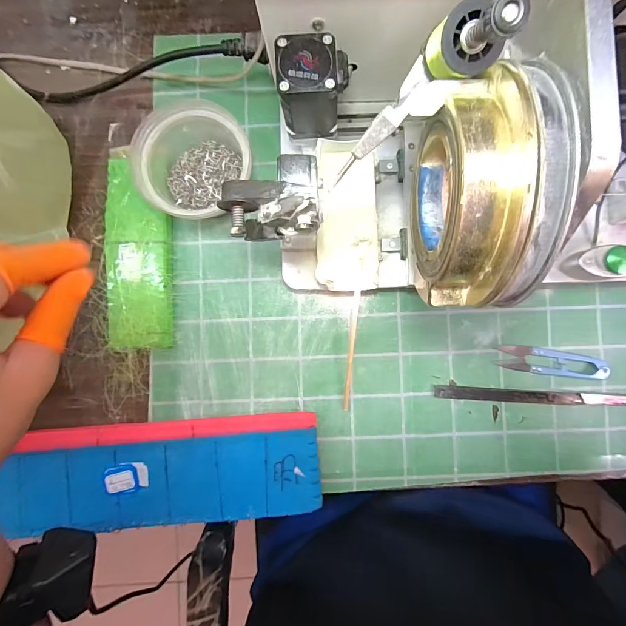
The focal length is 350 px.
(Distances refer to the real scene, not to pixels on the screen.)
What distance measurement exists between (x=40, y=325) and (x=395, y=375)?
0.270m

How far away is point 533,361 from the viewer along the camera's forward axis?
32.0cm

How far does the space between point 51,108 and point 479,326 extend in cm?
48.0

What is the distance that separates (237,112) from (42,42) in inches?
8.62

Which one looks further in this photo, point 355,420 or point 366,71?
point 355,420

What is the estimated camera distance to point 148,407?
34.9 centimetres

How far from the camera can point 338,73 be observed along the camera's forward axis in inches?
9.13

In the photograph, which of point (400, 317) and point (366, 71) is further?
point (400, 317)

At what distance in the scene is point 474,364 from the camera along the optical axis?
1.069ft

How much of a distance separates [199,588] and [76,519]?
0.149m

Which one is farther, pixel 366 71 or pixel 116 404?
pixel 116 404

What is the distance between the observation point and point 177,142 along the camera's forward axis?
12.90 inches

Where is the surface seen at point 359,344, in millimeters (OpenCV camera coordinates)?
(46, 31, 335)

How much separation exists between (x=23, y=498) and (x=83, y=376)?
112 millimetres

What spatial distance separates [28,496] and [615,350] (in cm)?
55.9

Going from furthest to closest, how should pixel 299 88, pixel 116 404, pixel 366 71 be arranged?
pixel 116 404 > pixel 366 71 > pixel 299 88

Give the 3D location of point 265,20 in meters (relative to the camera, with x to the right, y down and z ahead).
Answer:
(-0.032, -0.202, 0.237)

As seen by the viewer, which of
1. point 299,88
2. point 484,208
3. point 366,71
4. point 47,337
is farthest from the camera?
point 366,71

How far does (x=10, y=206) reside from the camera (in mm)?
294

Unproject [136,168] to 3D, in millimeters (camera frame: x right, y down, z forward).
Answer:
(-149, -124, 303)

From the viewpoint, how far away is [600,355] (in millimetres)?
317

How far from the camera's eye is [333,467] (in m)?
0.335

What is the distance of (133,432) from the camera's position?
13.19 inches
